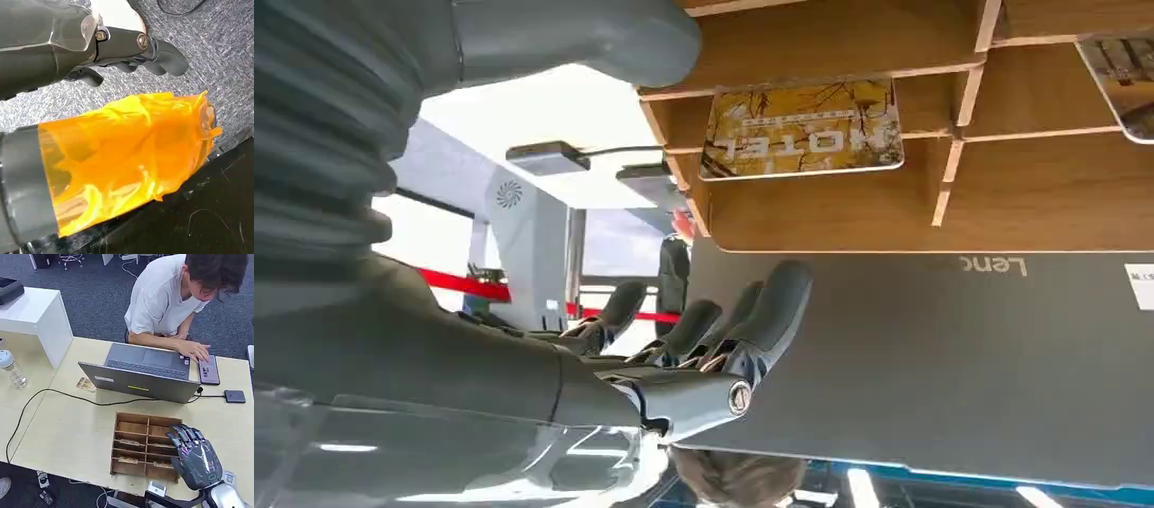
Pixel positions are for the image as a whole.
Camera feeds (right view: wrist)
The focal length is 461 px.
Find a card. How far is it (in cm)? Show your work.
Position in the image: (804, 127)
Edge pixels: (705, 136), (899, 121)
Span in pixels = √((899 − 705)² + (136 − 121)²) = 195 px
Real span ≈ 5.4 cm
Distance from the camera = focal length × real span ÷ span in pixels = 461 × 5.4 ÷ 195 = 12.8 cm
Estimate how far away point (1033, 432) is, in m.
0.239
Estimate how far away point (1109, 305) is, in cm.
26.2
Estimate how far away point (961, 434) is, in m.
0.243
